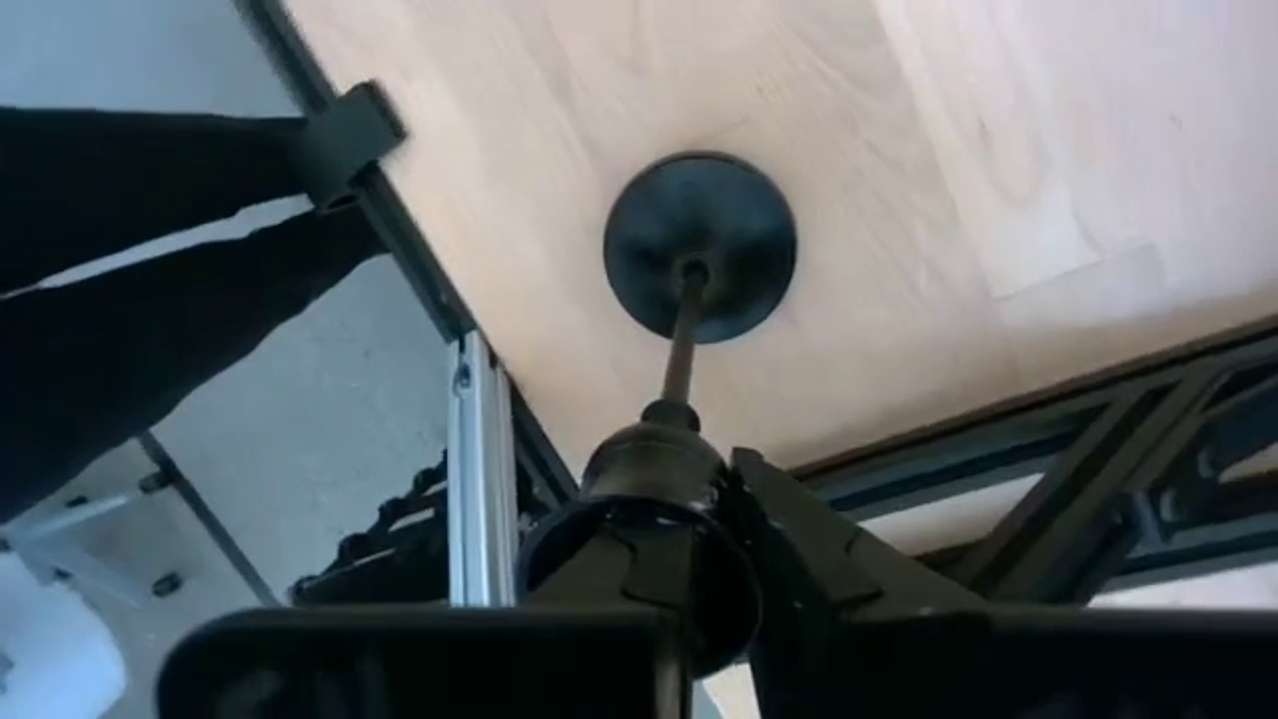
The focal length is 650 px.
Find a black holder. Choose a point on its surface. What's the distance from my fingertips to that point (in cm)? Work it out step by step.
Where the fingertips would meet: at (705, 475), depth ≈ 10.9 cm
Black holder: at (697, 246), depth ≈ 22.5 cm
Forward = object depth − fingertip depth = 22.5 − 10.9 = 11.6 cm
Right of the fingertips ≈ 0.9 cm
Down from the fingertips ≈ -5.9 cm
Total distance = √(forward² + right² + down²) = √(11.6² + 0.9² + (-5.9)²) = 13.0 cm
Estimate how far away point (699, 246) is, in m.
0.225
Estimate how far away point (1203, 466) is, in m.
0.173
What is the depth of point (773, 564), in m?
0.075
